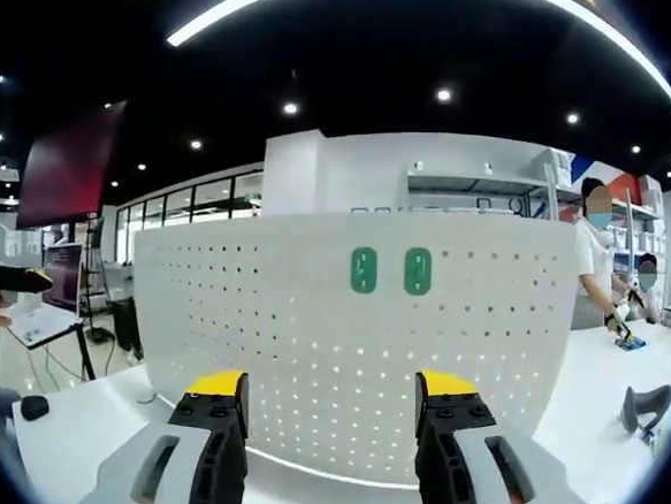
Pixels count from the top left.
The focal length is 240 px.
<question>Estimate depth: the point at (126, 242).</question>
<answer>Roughly 467.2cm</answer>
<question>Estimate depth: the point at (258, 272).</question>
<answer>Roughly 27.3cm</answer>
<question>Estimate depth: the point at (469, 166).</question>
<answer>Roughly 237.7cm</answer>
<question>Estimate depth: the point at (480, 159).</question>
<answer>Roughly 233.9cm</answer>
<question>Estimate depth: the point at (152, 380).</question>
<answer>Roughly 37.4cm</answer>
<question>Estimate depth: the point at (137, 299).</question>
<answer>Roughly 37.5cm</answer>
